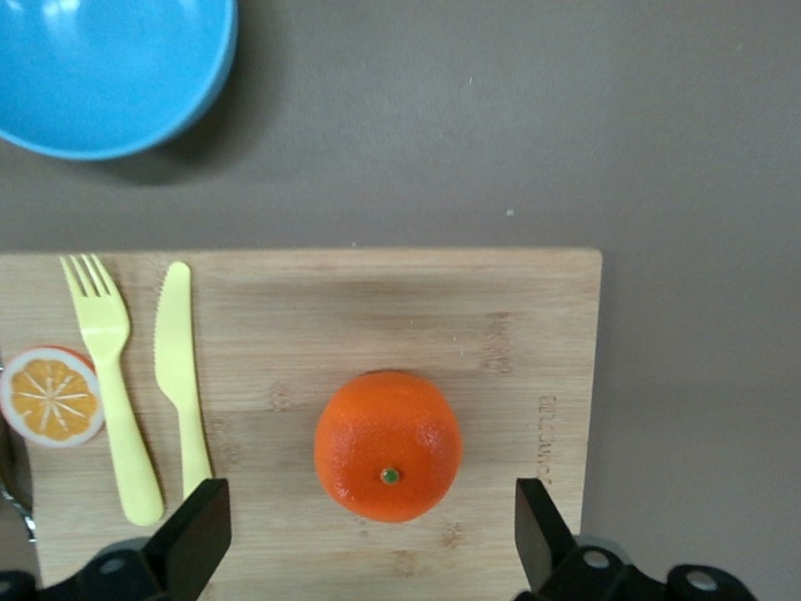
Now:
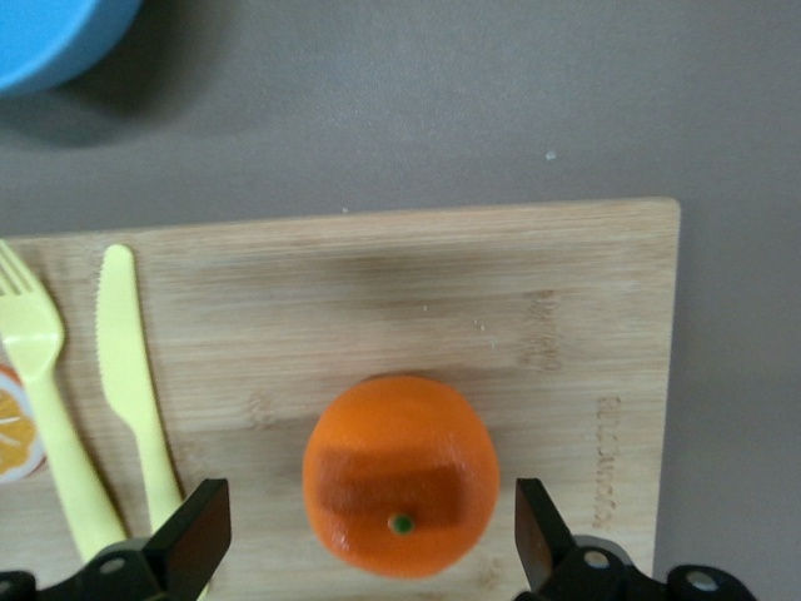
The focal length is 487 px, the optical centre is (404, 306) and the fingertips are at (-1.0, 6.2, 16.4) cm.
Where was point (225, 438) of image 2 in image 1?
[249, 418]
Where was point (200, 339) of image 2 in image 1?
[236, 338]
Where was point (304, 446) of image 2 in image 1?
[313, 423]
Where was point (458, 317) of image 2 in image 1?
[436, 329]
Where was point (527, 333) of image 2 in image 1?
[488, 344]
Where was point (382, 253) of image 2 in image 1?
[381, 279]
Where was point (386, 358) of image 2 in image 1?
[379, 359]
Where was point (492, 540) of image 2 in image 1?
[456, 508]
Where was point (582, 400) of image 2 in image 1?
[528, 397]
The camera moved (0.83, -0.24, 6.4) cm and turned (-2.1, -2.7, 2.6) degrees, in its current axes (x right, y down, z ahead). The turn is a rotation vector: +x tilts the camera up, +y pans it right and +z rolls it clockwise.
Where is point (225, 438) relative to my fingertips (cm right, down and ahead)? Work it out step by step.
Same point in image 1: (249, 418)
Lens distortion: small
With the camera's turn undone = (249, 418) rotated by (2.1, 2.7, -2.6) degrees = (280, 404)
Disparity in x = 280 - 225 = 55 px
Pixels from centre = 280 - 404 = -124 px
Depth = (focal length * move right - pixels from centre * move ahead) / disparity = (487 * 0.83 - (-124) * 6.4) / 55 = (404.21 - (-793.6)) / 55 = 1197.81 / 55 = 21.8 cm
Right of the camera = (x - centre x) * depth / focal length = (225 - 404) * 21.8 / 487 = -8.0 cm
Down from the camera = (y - centre y) * depth / focal length = (438 - 306) * 21.8 / 487 = 5.9 cm
Offset = (right, down, depth) - fingertips = (-8.0, 5.9, 21.8) - (-1.0, 6.2, 16.4) = (-7.0, -0.3, 5.4) cm
Would closing now pinch that exact spot? no
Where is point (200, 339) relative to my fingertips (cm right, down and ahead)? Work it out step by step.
Same point in image 1: (236, 338)
Lens distortion: small
With the camera's turn undone = (236, 338) rotated by (2.1, 2.7, -2.6) degrees = (263, 327)
Disparity in x = 263 - 200 = 63 px
Pixels from centre = 263 - 404 = -141 px
Depth = (focal length * move right - pixels from centre * move ahead) / disparity = (487 * 0.83 - (-141) * 6.4) / 63 = (404.21 - (-902.4)) / 63 = 1306.61 / 63 = 20.7 cm
Right of the camera = (x - centre x) * depth / focal length = (200 - 404) * 20.7 / 487 = -8.7 cm
Down from the camera = (y - centre y) * depth / focal length = (339 - 306) * 20.7 / 487 = 1.4 cm
Offset = (right, down, depth) - fingertips = (-8.7, 1.4, 20.7) - (-1.0, 6.2, 16.4) = (-7.7, -4.8, 4.3) cm
Would closing now pinch that exact spot? no
